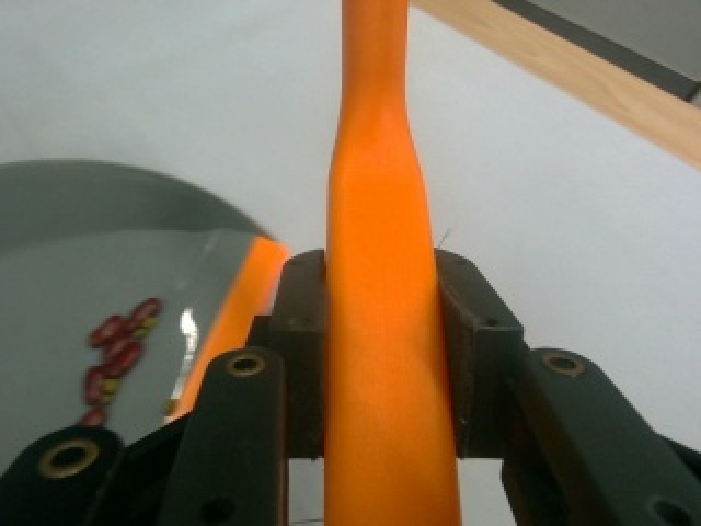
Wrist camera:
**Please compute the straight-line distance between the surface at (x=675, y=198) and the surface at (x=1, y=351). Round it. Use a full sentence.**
Going straight from the surface at (x=675, y=198) to the surface at (x=1, y=351) covers 34 centimetres.

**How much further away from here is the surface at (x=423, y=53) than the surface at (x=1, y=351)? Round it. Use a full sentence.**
The depth of the surface at (x=423, y=53) exceeds that of the surface at (x=1, y=351) by 14 centimetres.

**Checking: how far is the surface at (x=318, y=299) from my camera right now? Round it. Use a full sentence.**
The photo places the surface at (x=318, y=299) at a depth of 9 centimetres.

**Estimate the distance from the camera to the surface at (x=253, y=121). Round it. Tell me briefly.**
The depth of the surface at (x=253, y=121) is 28 centimetres.

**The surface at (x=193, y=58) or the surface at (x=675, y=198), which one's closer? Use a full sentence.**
Weighing the surface at (x=675, y=198) against the surface at (x=193, y=58) for camera distance, the nearer is the surface at (x=675, y=198).

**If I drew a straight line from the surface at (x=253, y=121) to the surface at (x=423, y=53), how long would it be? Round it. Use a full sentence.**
As the crow flies, the surface at (x=253, y=121) to the surface at (x=423, y=53) is 14 centimetres.

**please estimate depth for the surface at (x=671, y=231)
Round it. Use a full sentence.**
From the lens, the surface at (x=671, y=231) is about 26 centimetres away.

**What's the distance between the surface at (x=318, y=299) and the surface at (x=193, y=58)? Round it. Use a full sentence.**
The segment joining the surface at (x=318, y=299) and the surface at (x=193, y=58) has a length of 29 centimetres.

